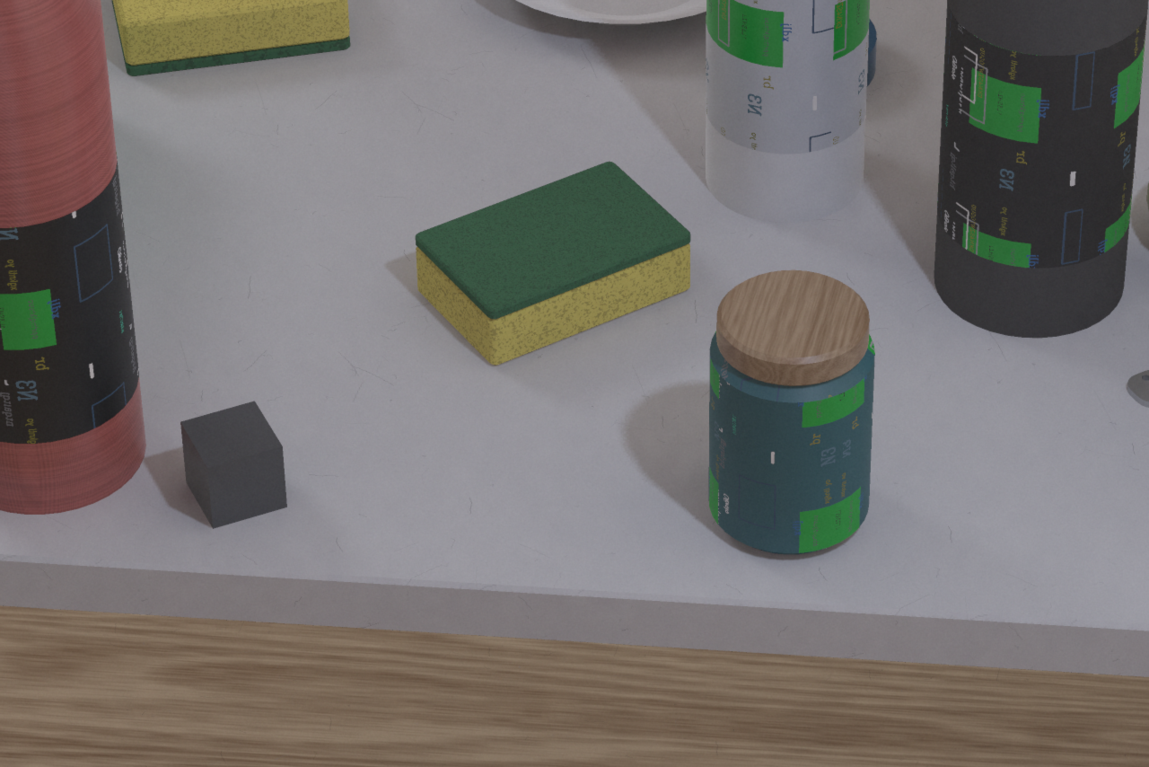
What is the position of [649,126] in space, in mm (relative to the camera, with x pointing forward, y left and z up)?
(2035, -37, 126)

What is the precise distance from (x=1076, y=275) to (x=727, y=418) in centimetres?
22.0

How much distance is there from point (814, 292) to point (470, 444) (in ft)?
0.614

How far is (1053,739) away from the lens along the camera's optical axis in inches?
118.13

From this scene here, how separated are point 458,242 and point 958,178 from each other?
0.756 feet

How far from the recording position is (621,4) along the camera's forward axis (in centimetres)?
211.1

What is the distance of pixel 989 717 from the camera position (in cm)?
302.0

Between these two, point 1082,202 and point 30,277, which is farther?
point 1082,202

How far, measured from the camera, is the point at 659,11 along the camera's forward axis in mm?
2106

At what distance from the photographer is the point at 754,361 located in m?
1.721

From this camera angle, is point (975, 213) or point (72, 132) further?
point (975, 213)

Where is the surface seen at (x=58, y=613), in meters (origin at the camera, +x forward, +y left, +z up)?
(3.123, 0.387, -0.173)

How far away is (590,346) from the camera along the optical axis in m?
1.899

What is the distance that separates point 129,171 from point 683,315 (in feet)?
0.953

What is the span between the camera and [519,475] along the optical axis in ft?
5.999

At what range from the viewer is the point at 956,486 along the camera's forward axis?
1.818 meters
